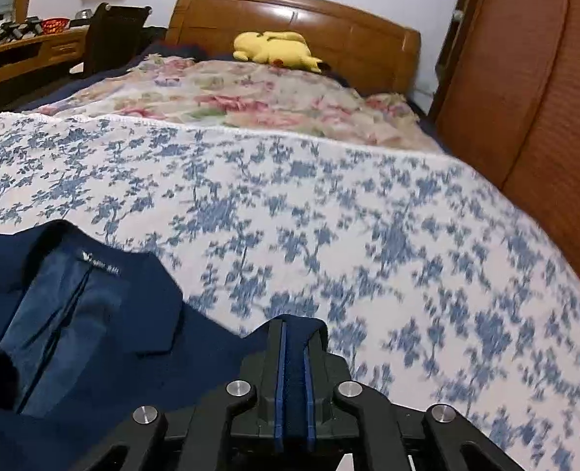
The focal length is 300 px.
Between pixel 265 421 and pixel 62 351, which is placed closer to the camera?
pixel 265 421

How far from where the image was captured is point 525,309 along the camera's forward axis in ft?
0.910

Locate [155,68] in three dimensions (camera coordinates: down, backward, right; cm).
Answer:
(-73.9, -108.1, -58.8)

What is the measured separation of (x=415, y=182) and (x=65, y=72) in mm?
1772

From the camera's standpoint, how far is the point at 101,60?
960mm

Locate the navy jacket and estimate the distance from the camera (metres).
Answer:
[65, 350], 0.158 metres

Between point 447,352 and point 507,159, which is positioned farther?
point 507,159

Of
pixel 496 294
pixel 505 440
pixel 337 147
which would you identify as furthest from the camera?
pixel 337 147

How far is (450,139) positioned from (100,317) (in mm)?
1332

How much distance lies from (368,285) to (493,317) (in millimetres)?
155

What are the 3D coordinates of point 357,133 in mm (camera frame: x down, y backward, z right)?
(-267, -740, 175)

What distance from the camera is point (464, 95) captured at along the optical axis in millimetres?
1037

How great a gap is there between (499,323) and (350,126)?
66.4 centimetres

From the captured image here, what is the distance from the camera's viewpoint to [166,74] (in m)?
1.019

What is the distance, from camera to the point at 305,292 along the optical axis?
0.271 meters

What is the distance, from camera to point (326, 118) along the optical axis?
2.726 feet

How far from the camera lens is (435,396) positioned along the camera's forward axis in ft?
0.647

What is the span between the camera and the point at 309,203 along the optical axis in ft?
1.314
